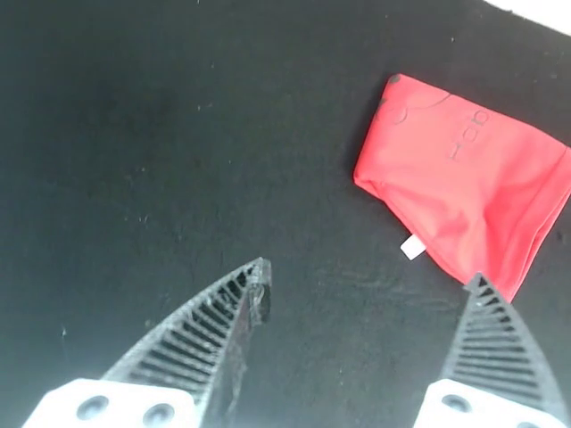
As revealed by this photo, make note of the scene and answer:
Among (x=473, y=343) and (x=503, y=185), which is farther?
(x=503, y=185)

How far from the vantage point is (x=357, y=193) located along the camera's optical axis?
353 mm

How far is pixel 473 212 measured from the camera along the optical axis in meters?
0.35

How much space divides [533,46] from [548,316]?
26.6 cm

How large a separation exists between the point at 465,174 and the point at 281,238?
6.73 inches

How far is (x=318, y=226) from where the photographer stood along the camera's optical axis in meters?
0.34

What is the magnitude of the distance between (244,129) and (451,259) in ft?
0.69

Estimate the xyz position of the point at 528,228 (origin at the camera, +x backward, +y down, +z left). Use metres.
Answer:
(-0.339, 0.012, -0.197)

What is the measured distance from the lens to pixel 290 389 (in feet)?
1.04

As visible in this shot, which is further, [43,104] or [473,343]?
[43,104]

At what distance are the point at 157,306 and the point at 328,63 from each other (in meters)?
0.26

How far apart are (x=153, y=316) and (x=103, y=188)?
0.11 metres

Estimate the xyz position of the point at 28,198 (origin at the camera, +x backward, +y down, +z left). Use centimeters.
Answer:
(-31.5, -1.2, 20.7)

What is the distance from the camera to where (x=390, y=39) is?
387 millimetres

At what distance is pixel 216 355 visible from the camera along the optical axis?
3.60 inches

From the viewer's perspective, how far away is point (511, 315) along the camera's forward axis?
0.318ft

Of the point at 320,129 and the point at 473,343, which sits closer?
the point at 473,343

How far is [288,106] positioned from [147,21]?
145mm

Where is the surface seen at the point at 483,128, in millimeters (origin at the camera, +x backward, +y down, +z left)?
(-365, -77, -171)

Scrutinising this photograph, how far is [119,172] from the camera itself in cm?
32.9

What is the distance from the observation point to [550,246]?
0.37m
